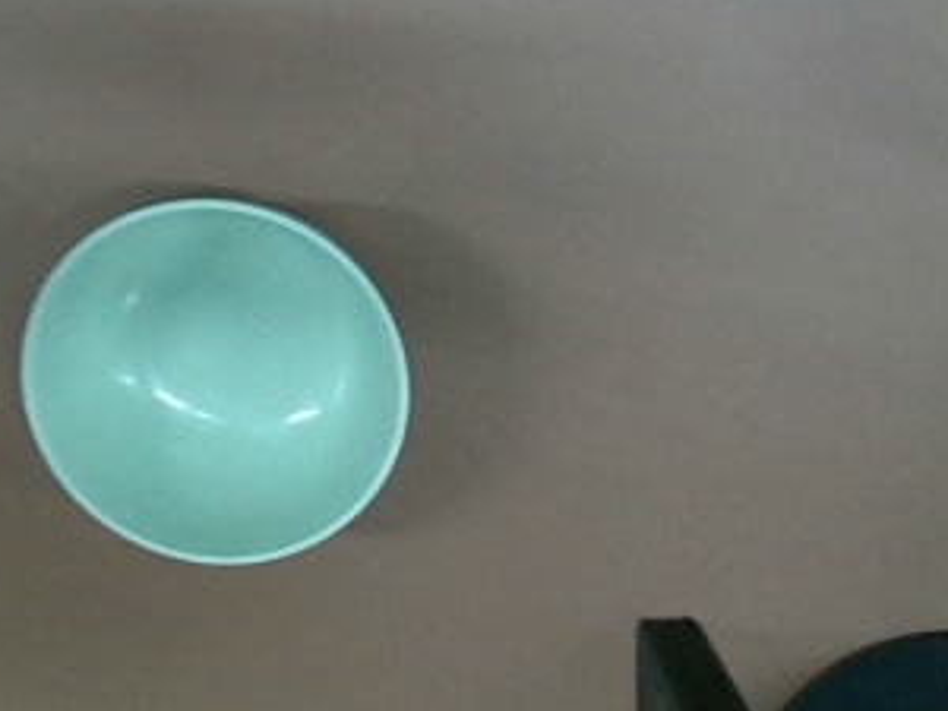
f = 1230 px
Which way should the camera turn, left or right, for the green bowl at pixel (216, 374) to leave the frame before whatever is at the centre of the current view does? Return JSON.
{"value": "right"}
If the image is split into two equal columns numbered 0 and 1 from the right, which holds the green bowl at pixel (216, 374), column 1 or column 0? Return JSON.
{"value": "column 1"}
